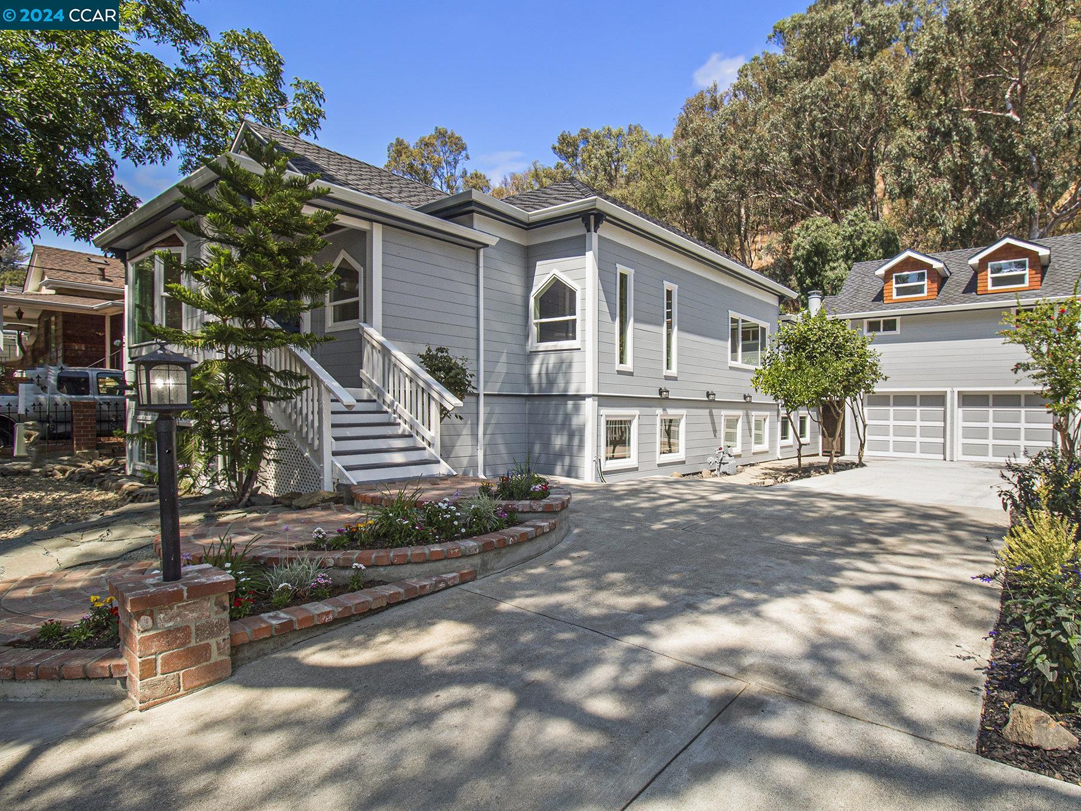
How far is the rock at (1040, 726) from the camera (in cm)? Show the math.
Opposite edges: (1008, 721), (1079, 742)
Physical span ~ 30.1 cm
Apparent span = sqrt((1079 - 1008)**2 + (742 - 721)**2) = 74 px
Focal length ~ 580 px
Distance from the camera = focal length * physical span / apparent span = 580 * 30.1 / 74 = 235.9 cm
